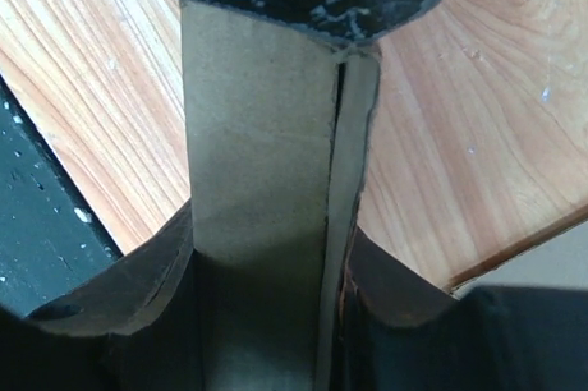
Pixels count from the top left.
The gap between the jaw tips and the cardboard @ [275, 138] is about 6.9 cm.
